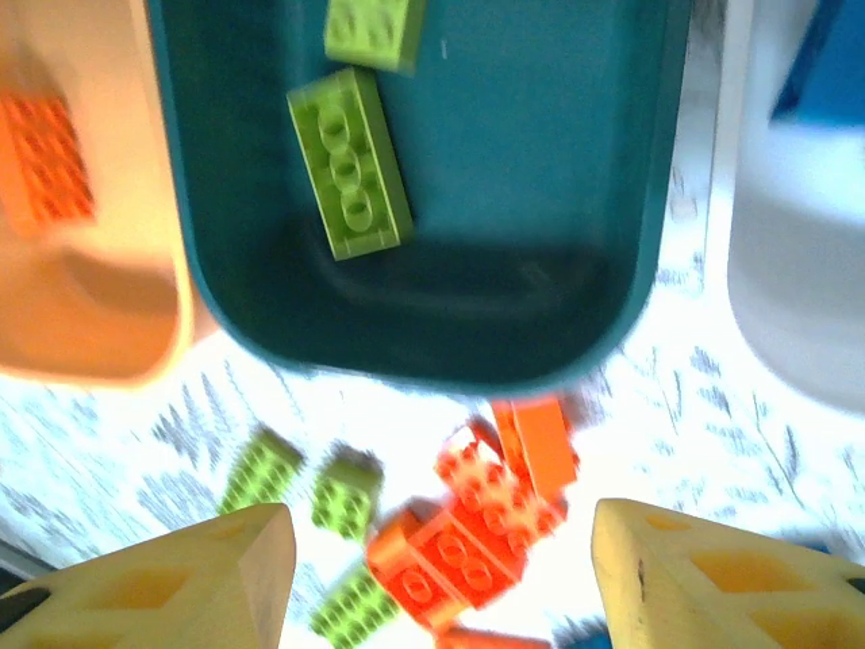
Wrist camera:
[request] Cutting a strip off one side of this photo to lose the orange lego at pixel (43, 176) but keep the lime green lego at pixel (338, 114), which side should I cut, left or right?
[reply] left
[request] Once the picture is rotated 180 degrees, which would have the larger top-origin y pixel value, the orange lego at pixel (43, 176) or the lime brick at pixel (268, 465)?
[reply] the orange lego
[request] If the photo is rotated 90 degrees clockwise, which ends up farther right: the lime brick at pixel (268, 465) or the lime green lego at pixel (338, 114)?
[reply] the lime green lego
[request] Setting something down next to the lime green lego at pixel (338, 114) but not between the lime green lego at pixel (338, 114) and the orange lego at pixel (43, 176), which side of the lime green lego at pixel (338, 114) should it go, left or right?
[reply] right
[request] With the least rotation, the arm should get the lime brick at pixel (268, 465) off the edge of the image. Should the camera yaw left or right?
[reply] right
